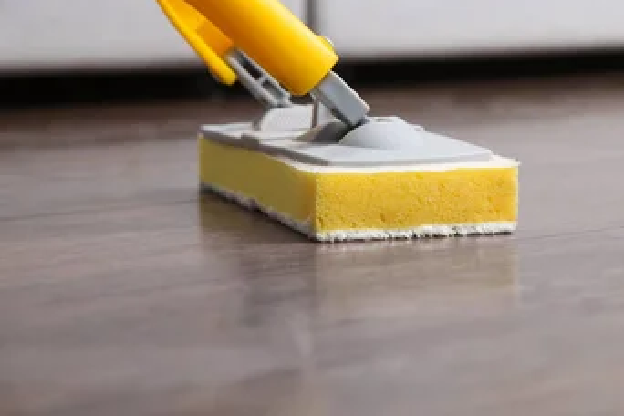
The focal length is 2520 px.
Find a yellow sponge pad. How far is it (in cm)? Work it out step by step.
Pixel: (364, 194)
Edges: (199, 176), (517, 205)
Size in pixels = sqrt((517 - 199)^2 + (205 - 176)^2) = 319 px
True size: about 19.0 cm
Depth = focal length * true size / size in pixels = 2520 * 19.0 / 319 = 150.1 cm
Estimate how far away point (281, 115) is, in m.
1.671
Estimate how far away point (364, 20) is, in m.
2.742
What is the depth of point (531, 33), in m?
2.936
